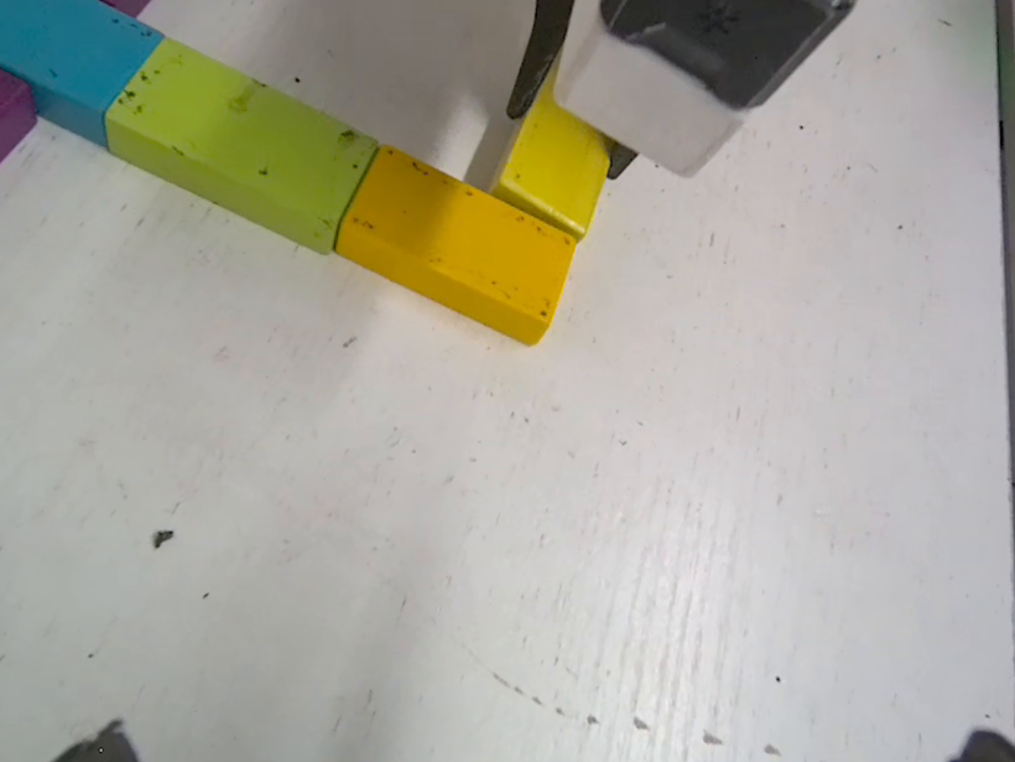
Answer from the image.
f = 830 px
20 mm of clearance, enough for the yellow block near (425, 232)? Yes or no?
No

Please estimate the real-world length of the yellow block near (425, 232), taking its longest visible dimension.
59 mm

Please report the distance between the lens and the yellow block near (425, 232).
218 mm

